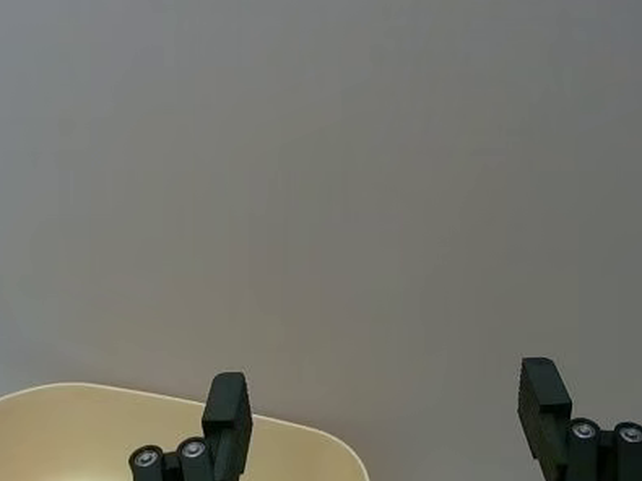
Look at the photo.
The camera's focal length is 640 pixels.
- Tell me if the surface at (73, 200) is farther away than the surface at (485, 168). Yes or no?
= Yes
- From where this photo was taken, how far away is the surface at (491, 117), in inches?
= 10.2
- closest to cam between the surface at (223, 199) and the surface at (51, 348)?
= surface at (223, 199)
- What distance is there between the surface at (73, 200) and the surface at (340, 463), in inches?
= 8.1
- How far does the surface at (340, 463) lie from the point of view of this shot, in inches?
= 13.7
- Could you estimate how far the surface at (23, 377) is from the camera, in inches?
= 17.5
